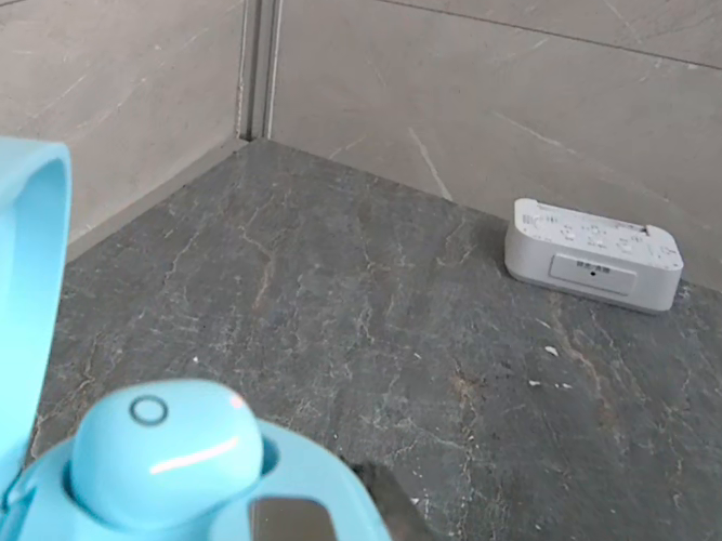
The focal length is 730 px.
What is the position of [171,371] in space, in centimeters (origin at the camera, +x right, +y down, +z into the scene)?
(-14.5, 7.0, 55.1)

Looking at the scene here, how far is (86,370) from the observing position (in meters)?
0.534

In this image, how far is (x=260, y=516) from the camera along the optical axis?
0.080 m

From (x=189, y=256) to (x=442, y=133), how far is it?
360mm

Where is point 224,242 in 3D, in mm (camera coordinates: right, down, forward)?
(-134, -26, 702)

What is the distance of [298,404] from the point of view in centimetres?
55.3

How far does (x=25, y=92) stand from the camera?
1.840 ft

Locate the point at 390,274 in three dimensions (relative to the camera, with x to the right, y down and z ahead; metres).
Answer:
(0.021, -0.001, 0.712)

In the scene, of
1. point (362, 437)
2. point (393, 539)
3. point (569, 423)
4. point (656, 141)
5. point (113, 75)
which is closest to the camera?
point (393, 539)

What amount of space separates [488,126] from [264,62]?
28.3 cm

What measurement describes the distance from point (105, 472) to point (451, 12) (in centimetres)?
80.5

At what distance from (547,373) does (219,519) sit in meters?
0.583

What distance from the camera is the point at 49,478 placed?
3.28 inches

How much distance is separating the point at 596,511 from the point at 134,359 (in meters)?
0.321

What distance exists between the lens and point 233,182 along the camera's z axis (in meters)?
0.805

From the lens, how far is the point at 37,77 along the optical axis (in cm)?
56.8

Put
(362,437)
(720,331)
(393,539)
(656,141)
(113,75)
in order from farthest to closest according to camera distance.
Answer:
(656,141) → (720,331) → (113,75) → (362,437) → (393,539)

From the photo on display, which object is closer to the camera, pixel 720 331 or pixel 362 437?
pixel 362 437

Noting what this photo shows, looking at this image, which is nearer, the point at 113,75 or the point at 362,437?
the point at 362,437

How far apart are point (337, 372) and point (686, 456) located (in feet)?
0.785

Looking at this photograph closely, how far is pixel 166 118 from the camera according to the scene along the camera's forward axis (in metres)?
0.775

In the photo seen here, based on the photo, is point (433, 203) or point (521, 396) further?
point (433, 203)

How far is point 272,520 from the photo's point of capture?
8.0 cm
